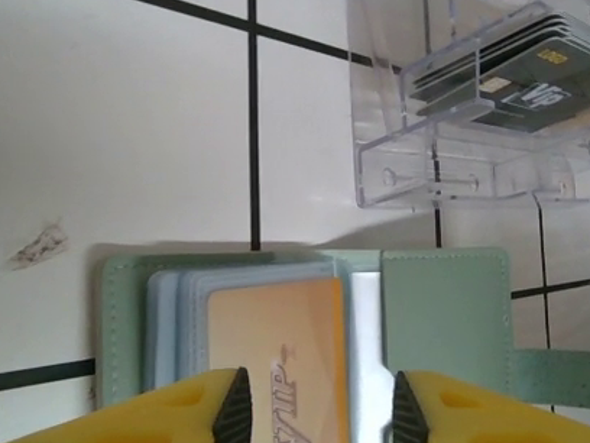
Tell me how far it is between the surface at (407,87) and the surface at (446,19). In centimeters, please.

8.6

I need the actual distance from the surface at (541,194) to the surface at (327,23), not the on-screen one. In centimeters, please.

17.3

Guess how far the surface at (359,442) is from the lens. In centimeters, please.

19.1

